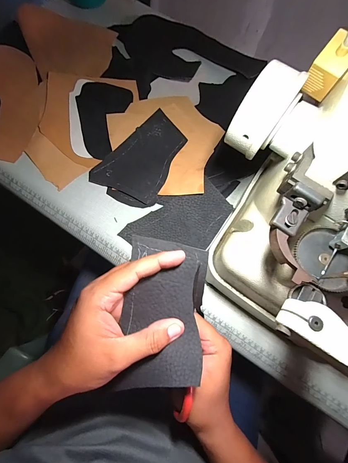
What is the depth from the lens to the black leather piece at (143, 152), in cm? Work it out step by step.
Edge pixels: (90, 181), (164, 114)
Actual span parallel to the image plane ≈ 16.7 cm
Apparent span = sqrt((164 - 90)^2 + (181 - 114)^2) = 100 px
Focal length ≈ 250 px
Depth = focal length * actual span / apparent span = 250 * 16.7 / 100 = 41.8 cm
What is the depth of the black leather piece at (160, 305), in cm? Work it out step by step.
Edge pixels: (173, 242), (153, 387)
Actual span parallel to the image plane ≈ 14.6 cm
Apparent span = sqrt((173 - 153)^2 + (387 - 242)^2) = 146 px
Depth = focal length * actual span / apparent span = 250 * 14.6 / 146 = 25.0 cm
